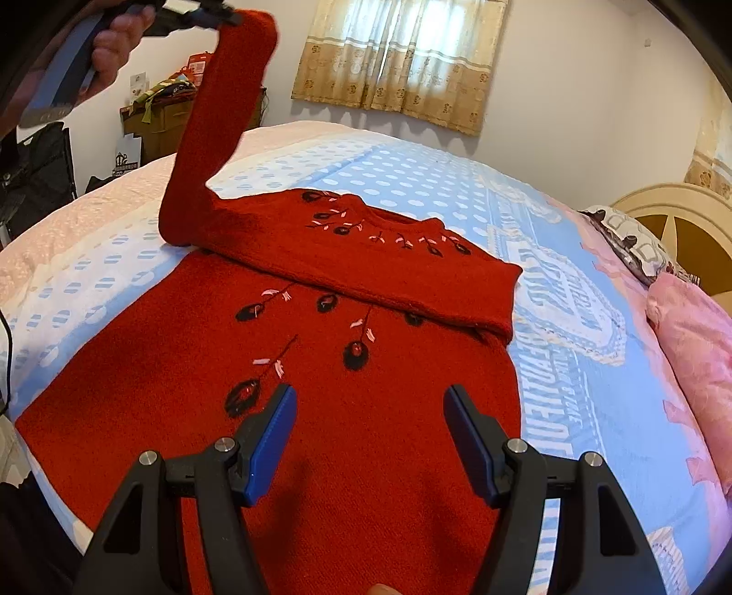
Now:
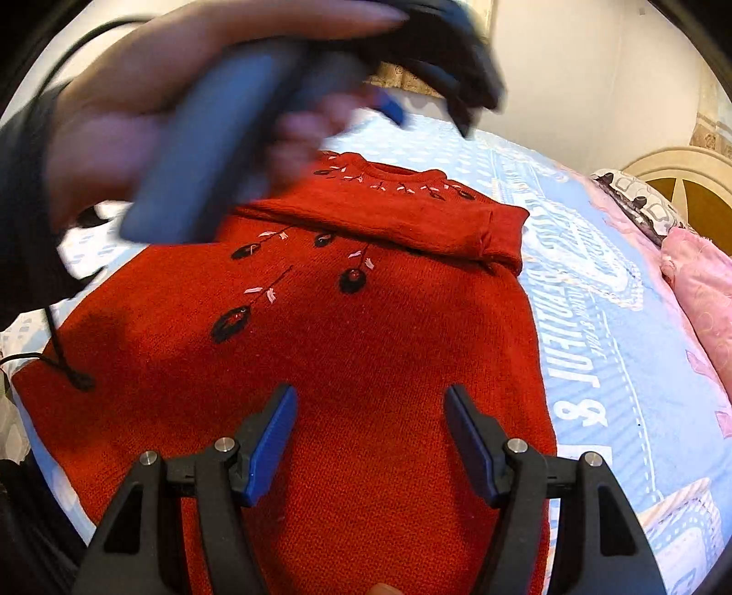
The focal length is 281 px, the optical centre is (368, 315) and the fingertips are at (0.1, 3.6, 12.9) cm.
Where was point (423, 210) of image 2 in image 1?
[421, 269]
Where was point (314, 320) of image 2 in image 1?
[322, 398]
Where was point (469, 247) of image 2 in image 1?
[464, 315]
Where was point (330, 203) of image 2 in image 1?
[332, 259]
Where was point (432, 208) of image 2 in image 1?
[430, 266]
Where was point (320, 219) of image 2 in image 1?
[322, 278]
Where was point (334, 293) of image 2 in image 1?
[338, 369]
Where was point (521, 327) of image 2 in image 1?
[507, 403]
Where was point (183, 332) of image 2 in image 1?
[195, 403]
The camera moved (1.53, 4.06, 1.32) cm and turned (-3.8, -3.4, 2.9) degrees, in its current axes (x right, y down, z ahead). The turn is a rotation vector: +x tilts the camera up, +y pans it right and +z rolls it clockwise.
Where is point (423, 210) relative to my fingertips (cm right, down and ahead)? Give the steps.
In image 1: (421, 269)
Lens distortion: too large to triangulate
Estimated depth ≈ 28.4 cm
Right of the camera ≈ 5.9 cm
Down from the camera ≈ -11.3 cm
From the fingertips = (right, down, depth) - fingertips = (5.9, -11.3, 28.4) - (0.1, 3.6, 12.9) = (5.8, -14.9, 15.5) cm
Would the fingertips close on that exact spot? no
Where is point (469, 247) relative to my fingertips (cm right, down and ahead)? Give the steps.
In image 1: (464, 315)
Lens distortion: too large to triangulate
Estimated depth ≈ 22.9 cm
Right of the camera ≈ 8.8 cm
Down from the camera ≈ -5.9 cm
From the fingertips = (right, down, depth) - fingertips = (8.8, -5.9, 22.9) - (0.1, 3.6, 12.9) = (8.7, -9.5, 10.0) cm
Would the fingertips close on that exact spot? no
